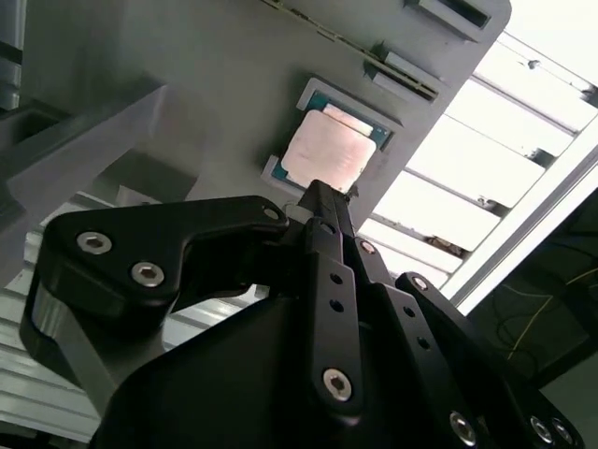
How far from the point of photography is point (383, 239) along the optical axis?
25.9 centimetres

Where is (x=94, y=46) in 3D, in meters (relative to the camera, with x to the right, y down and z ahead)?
(-0.108, -0.093, 0.195)

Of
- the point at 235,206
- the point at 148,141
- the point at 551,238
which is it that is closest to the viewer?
the point at 235,206

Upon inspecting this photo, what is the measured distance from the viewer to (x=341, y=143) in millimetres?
201

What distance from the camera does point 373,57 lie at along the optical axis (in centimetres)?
17.8

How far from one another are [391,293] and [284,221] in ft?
0.130

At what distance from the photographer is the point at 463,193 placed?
23.8 centimetres

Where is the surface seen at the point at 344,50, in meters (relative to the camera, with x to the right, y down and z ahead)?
(0.024, -0.088, 0.190)

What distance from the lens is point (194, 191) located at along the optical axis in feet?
0.777

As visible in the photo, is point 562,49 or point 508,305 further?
point 508,305

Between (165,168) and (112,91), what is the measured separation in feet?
0.169

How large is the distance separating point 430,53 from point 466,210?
0.349ft

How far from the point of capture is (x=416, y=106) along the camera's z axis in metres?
0.201

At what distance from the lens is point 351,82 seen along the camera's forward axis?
0.650 feet

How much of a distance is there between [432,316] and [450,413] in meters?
0.043

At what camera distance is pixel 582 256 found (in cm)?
120.7

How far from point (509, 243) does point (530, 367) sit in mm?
1661

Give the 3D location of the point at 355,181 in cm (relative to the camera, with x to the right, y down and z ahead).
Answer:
(3.5, -2.4, 22.5)

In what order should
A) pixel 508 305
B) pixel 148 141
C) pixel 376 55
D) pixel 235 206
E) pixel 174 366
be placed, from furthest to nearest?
pixel 508 305 > pixel 148 141 > pixel 376 55 > pixel 235 206 > pixel 174 366

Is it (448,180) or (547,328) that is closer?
(448,180)

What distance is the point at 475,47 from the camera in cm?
18.5

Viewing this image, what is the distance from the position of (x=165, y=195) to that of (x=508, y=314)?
1509 millimetres

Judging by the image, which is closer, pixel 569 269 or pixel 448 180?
pixel 448 180
